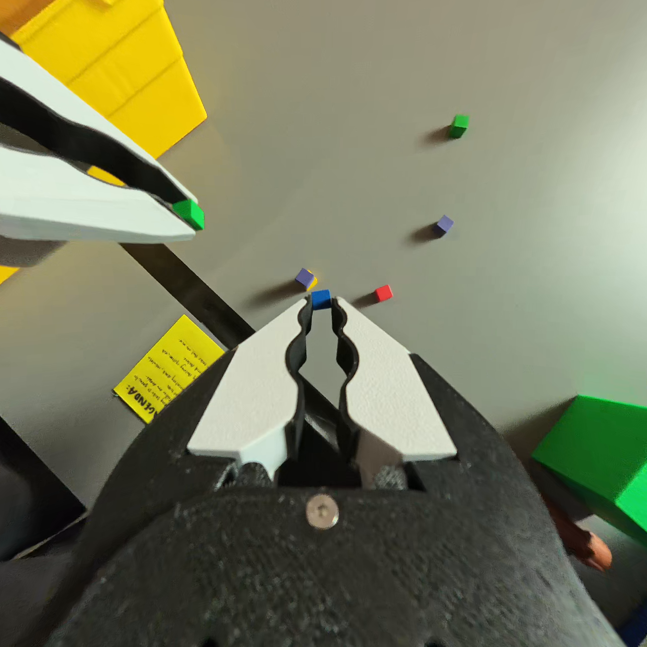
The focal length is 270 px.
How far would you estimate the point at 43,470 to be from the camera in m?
0.212

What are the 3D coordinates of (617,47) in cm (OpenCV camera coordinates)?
(24.3, -22.8, 22.4)

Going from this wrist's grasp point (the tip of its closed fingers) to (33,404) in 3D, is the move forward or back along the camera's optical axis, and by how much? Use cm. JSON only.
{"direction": "forward", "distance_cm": 5.6}

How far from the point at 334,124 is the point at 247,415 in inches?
9.60

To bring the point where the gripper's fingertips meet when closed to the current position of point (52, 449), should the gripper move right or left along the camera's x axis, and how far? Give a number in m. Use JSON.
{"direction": "left", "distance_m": 0.205}

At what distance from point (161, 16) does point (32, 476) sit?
320 mm

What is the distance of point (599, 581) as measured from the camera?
0.629 ft

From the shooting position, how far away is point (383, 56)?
0.228 m

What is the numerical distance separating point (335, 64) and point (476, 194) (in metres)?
0.161

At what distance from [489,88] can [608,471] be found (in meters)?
0.287

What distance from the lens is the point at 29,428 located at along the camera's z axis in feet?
0.679

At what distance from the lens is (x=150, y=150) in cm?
21.2

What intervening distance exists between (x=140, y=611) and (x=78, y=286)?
0.834 feet

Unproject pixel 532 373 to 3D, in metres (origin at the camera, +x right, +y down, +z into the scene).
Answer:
(0.158, 0.038, 0.205)

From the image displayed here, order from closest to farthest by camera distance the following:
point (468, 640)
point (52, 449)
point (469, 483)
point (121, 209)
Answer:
point (468, 640)
point (469, 483)
point (121, 209)
point (52, 449)

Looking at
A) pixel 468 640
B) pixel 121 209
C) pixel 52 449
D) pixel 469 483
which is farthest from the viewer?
pixel 52 449

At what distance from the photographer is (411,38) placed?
0.229 m

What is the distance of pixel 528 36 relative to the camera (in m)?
0.227

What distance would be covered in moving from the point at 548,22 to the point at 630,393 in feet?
1.011

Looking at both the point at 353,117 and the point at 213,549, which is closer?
the point at 213,549

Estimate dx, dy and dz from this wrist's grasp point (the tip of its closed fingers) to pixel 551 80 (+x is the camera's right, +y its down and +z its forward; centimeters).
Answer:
(18.8, -18.6, 7.1)

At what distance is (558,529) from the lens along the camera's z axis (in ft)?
0.592

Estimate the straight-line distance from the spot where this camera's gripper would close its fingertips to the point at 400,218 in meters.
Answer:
0.113

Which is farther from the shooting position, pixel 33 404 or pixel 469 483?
pixel 33 404

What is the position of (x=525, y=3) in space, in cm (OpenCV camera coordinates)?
(17.1, -27.0, 22.9)

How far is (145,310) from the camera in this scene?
21.4cm

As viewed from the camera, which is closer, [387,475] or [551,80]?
[387,475]
